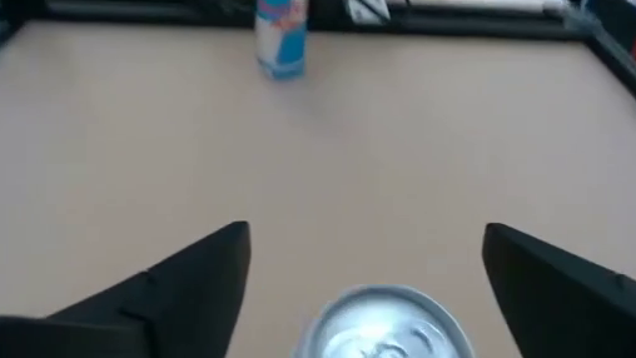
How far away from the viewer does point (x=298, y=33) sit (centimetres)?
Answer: Roughly 42.2 centimetres.
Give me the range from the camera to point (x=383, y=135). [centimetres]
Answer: It's about 39.3 centimetres away.
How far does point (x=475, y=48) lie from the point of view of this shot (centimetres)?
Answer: It's roughly 53.3 centimetres from the lens.
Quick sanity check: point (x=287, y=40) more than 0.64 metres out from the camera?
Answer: no
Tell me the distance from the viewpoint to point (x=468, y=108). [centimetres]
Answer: The camera is 43.4 centimetres from point (x=468, y=108).
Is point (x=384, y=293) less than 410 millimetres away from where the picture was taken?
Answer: yes
